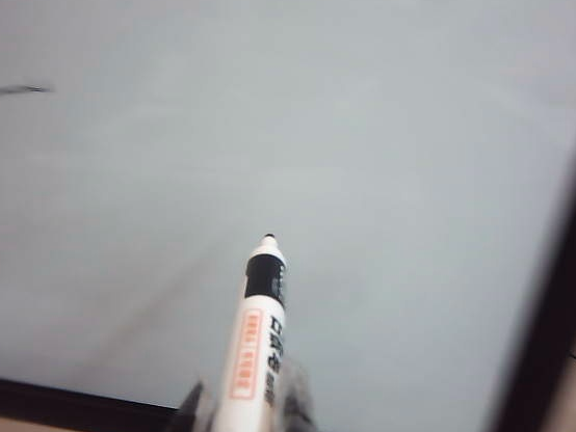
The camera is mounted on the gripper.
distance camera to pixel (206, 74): 30.3cm.
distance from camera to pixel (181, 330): 37.6cm.
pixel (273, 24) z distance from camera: 28.5cm.
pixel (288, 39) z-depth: 28.6cm.
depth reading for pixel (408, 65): 27.7cm.
